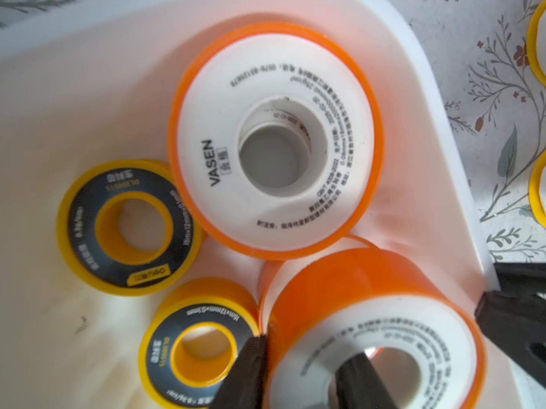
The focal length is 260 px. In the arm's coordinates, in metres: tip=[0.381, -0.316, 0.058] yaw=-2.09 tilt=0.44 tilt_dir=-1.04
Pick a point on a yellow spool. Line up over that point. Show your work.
Yellow spool: at (180, 376)
Where the gripper would land: (308, 349)
Offset right in the image ≈ -0.051 m
Offset up in the image ≈ -0.026 m
Image right, in the arm's axes = (cos(yaw), sin(yaw)) = (cos(-2.09), sin(-2.09)) = (-0.496, -0.868)
Image up, in the arm's axes = (-sin(yaw), cos(yaw)) = (0.868, -0.496)
Move = offset right * image right + offset up * image up = -0.051 * (-0.496, -0.868) + (-0.026) * (0.868, -0.496) = (0.003, 0.057) m
New position = tip + move = (0.381, -0.316) + (0.003, 0.057) = (0.384, -0.259) m
Length of the move = sqrt(0.003^2 + 0.057^2) = 0.057 m
Lined up to begin with (within 0.02 m)? 0.057 >= 0.02, so no
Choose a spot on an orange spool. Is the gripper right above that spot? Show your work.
Orange spool: at (361, 299)
Where the gripper would land: (308, 349)
Offset right in the image ≈ 0.008 m
Offset up in the image ≈ 0.028 m
Image right, in the arm's axes = (cos(yaw), sin(yaw)) = (cos(-2.09), sin(-2.09)) = (-0.496, -0.868)
Image up, in the arm's axes = (-sin(yaw), cos(yaw)) = (0.868, -0.496)
Move = offset right * image right + offset up * image up = 0.008 * (-0.496, -0.868) + 0.028 * (0.868, -0.496) = (0.020, -0.021) m
New position = tip + move = (0.381, -0.316) + (0.020, -0.021) = (0.401, -0.337) m
Length of the move = sqrt(0.020^2 + (-0.021)^2) = 0.029 m
Lined up (within 0.02 m)? 0.029 >= 0.02, so no
